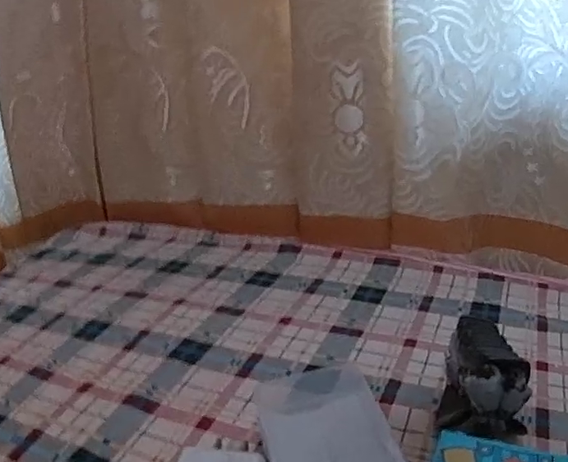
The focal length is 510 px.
Q: Would you say the spot at pixel column 406, row 96 is behind the spot at pixel column 145, row 119, depth-wise, from the camera's view?
A: nope
Q: Tell me how much more distant the spot at pixel column 367, row 34 is than the spot at pixel column 482, row 344.
A: 140 mm
Q: What's the distance from my viewpoint to the spot at pixel column 245, row 173?
A: 466 mm
Q: In terms of depth, which comes first from the camera: the spot at pixel column 449, row 320 or the spot at pixel column 327, row 418?
A: the spot at pixel column 327, row 418
